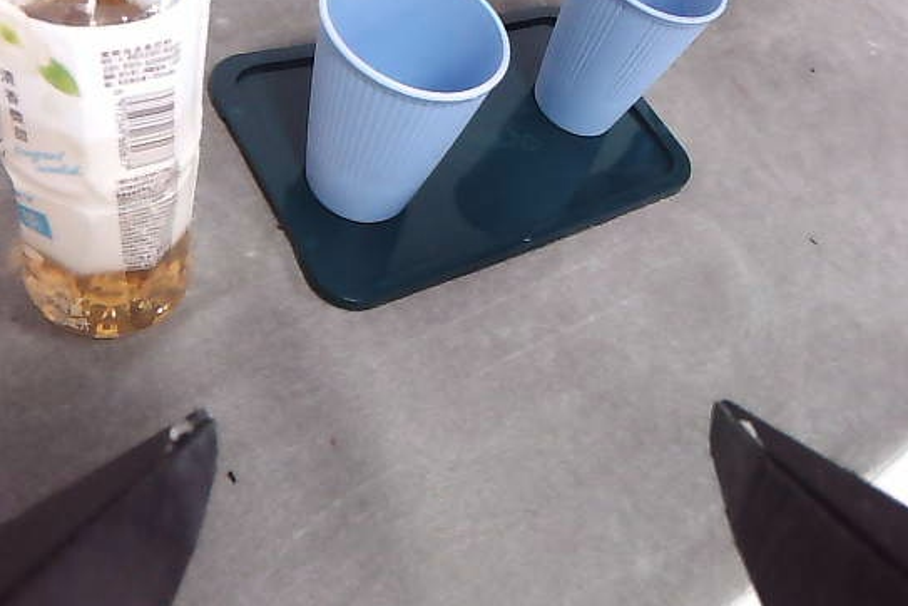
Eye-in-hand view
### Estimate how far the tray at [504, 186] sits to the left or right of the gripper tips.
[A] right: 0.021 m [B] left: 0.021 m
[A]

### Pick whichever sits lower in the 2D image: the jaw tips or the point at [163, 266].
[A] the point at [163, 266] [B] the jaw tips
[B]

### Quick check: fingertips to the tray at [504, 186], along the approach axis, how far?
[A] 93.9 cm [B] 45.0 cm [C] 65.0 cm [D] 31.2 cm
[D]

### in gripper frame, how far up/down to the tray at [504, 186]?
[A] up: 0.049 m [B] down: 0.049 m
[B]

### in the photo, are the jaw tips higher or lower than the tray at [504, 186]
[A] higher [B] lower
[B]

